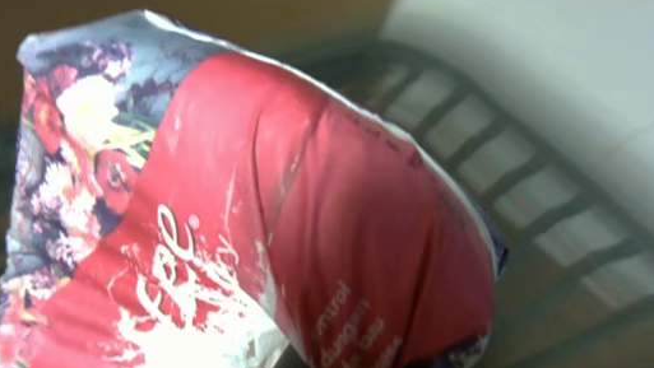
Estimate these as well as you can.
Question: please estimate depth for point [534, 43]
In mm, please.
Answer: 499 millimeters.

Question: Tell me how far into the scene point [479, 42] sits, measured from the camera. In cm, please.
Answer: Maybe 55 centimeters.

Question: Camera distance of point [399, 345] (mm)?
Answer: 69 millimeters from the camera.

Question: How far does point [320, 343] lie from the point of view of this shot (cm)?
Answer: Close to 7 centimeters.

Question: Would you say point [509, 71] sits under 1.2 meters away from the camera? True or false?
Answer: True.

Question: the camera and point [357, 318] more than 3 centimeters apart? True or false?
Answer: True.

